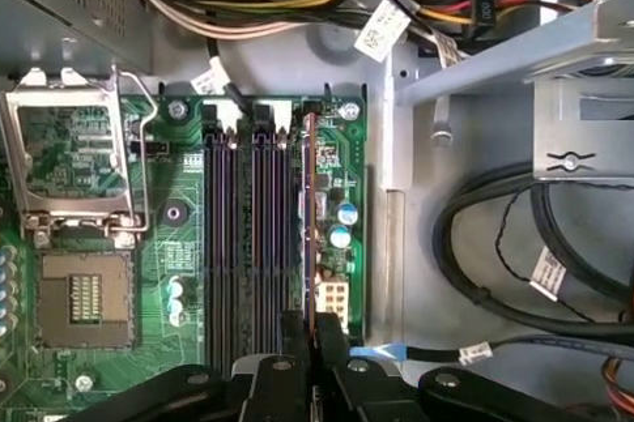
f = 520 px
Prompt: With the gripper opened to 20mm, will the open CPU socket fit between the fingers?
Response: Nope.

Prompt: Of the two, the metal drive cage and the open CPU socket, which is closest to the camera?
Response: The metal drive cage.

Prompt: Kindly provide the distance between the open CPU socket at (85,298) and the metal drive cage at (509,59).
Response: About 185mm.

